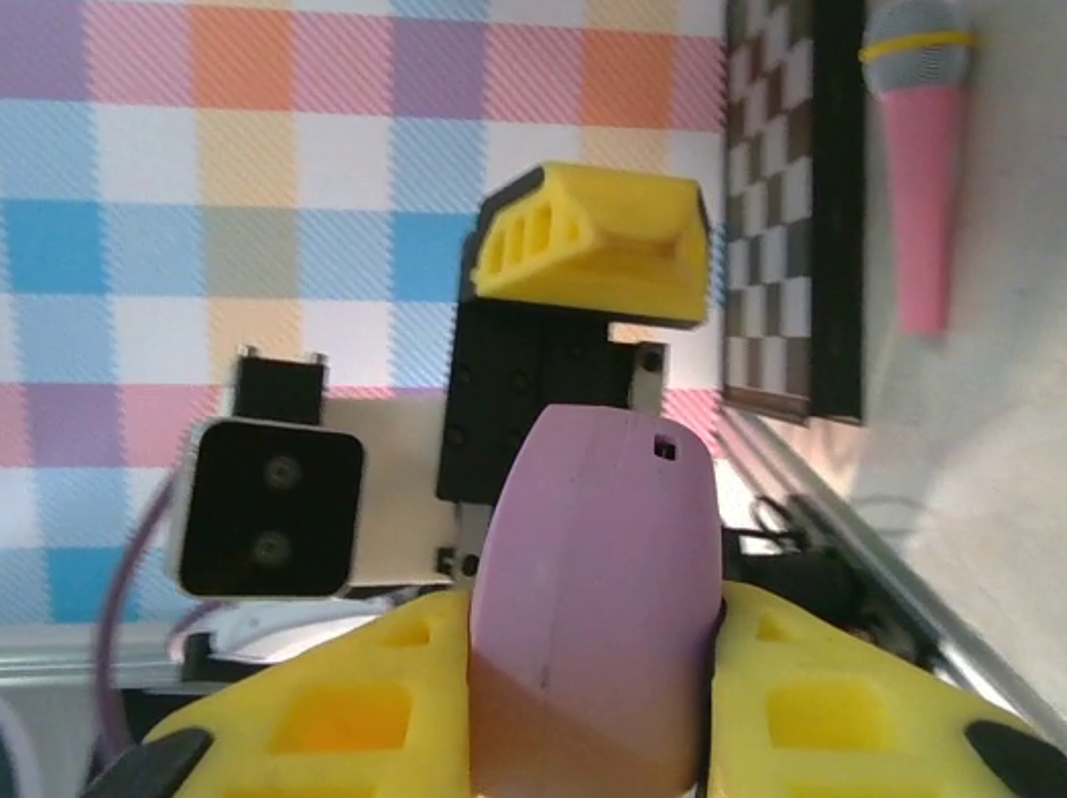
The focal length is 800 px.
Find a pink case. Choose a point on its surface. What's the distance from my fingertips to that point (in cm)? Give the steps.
Where the fingertips would meet: at (584, 638), depth ≈ 9.3 cm
Pink case: at (596, 593), depth ≈ 8.0 cm
Ahead = object depth - fingertip depth = 8.0 - 9.3 = -1.3 cm
Right of the fingertips ≈ 0.1 cm
Down from the fingertips ≈ -0.9 cm
Total distance = √(ahead² + right² + down²) = √((-1.3)² + 0.1² + (-0.9)²) = 1.6 cm
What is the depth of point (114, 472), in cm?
78.6
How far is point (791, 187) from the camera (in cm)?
55.0
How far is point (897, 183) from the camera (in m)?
0.430
